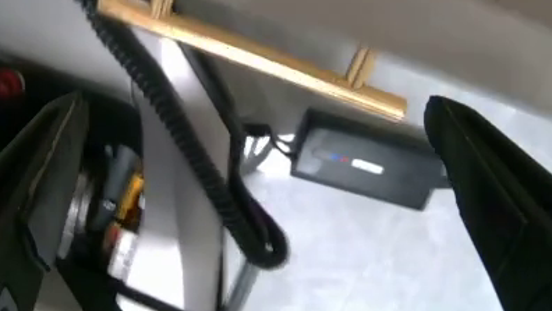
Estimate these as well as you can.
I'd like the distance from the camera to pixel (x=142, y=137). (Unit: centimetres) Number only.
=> 43.2
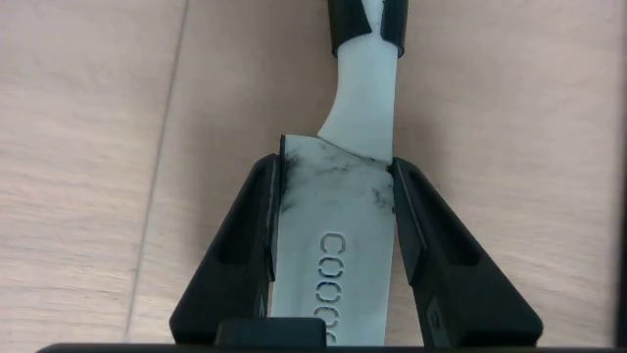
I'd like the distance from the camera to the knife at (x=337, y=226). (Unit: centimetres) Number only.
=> 12.1
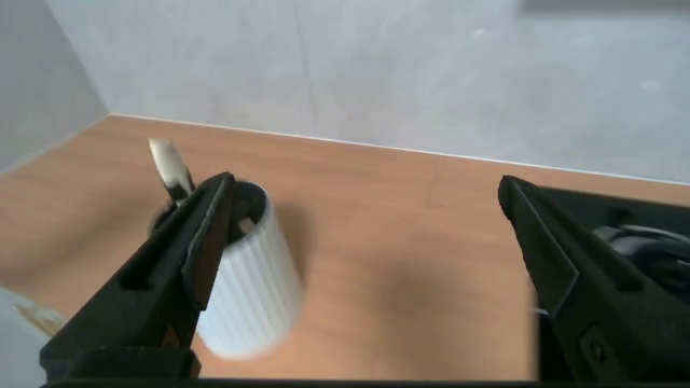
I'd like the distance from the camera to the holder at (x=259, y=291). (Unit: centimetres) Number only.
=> 43.6
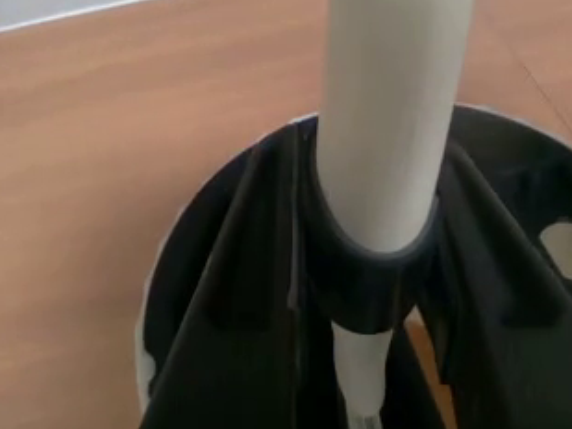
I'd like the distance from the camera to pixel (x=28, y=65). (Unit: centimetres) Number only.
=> 56.6
